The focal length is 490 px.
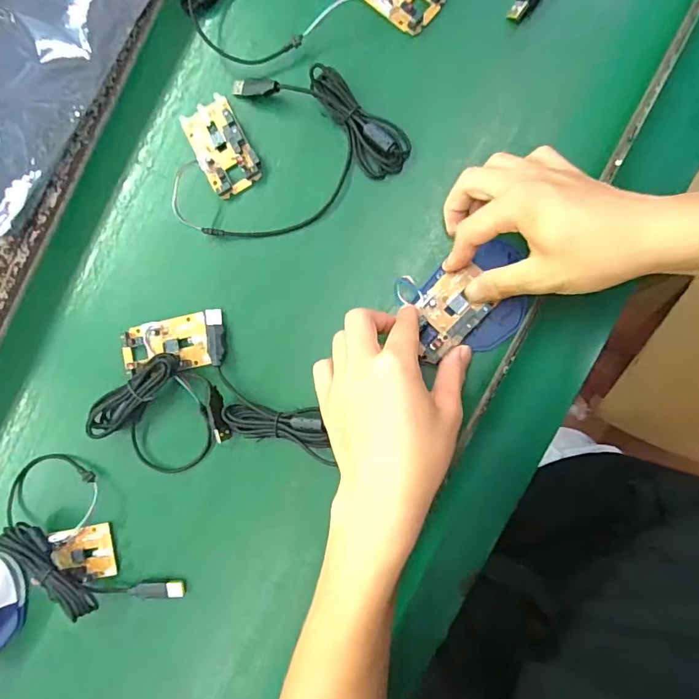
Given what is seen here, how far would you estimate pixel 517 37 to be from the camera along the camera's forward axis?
0.387 meters

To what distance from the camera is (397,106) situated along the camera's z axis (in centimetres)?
39.9

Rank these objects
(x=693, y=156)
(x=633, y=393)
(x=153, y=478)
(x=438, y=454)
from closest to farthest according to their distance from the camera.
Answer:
1. (x=438, y=454)
2. (x=693, y=156)
3. (x=153, y=478)
4. (x=633, y=393)

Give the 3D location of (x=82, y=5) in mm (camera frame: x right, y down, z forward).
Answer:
(-240, -309, 440)

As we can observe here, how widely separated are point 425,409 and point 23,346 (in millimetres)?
383

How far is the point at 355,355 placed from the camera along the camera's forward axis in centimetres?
32.1

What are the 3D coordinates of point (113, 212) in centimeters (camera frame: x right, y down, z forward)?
(-21.4, -12.4, 44.4)

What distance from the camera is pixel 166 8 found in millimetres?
437

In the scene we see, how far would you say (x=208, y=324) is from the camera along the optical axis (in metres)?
0.405

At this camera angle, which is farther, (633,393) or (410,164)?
(633,393)

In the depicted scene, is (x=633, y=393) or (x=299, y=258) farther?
(x=633, y=393)

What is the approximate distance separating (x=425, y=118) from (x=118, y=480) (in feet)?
1.337

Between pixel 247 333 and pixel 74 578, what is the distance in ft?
0.834

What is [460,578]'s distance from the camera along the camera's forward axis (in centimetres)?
37.4

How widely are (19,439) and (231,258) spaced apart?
0.261m

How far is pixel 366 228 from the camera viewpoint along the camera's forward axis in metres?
0.401

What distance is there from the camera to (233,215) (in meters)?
0.420

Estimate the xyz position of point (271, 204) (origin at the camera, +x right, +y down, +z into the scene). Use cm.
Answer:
(-6.6, -12.3, 41.4)

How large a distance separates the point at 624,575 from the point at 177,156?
49.5 centimetres

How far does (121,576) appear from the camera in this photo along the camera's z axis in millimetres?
422

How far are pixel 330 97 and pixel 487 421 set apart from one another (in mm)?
287

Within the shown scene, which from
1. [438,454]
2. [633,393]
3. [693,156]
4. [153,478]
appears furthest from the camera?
[633,393]

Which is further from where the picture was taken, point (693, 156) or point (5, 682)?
point (5, 682)
